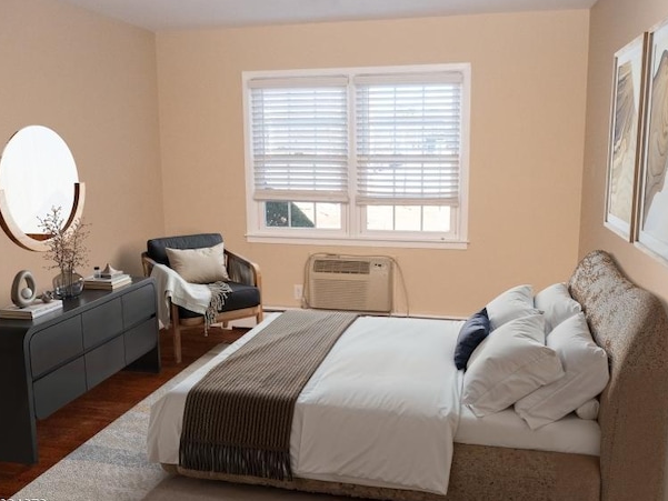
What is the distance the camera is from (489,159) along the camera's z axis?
4.88 meters

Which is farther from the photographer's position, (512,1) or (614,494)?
(512,1)

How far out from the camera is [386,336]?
342cm

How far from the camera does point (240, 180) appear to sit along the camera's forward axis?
542 cm

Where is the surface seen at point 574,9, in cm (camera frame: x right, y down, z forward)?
(178, -179, 452)

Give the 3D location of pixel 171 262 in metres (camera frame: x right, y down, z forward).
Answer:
(-1.26, 0.09, 4.79)

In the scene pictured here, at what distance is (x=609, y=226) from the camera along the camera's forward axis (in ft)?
11.3

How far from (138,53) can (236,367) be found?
3.25 m

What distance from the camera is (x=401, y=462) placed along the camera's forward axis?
8.05 feet

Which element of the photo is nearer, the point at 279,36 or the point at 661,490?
the point at 661,490

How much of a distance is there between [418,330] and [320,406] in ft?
3.58

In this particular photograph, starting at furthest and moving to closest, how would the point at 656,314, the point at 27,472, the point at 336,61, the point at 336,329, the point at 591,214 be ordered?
the point at 336,61 > the point at 591,214 > the point at 336,329 > the point at 27,472 > the point at 656,314

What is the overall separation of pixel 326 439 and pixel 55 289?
204 centimetres

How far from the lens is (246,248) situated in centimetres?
552

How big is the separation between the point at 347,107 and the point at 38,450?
11.1 feet

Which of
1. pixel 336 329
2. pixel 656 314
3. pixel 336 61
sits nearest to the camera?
pixel 656 314

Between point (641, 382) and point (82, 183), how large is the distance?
3758mm

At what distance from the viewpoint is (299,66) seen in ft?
16.8

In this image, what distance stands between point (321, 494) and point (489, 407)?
84cm

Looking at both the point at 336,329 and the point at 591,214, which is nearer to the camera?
the point at 336,329

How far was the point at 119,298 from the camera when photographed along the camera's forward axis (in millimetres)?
3840

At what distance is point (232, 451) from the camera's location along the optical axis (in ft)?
8.67

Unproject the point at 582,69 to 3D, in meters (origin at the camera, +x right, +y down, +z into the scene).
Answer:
(1.88, -1.37, 4.60)
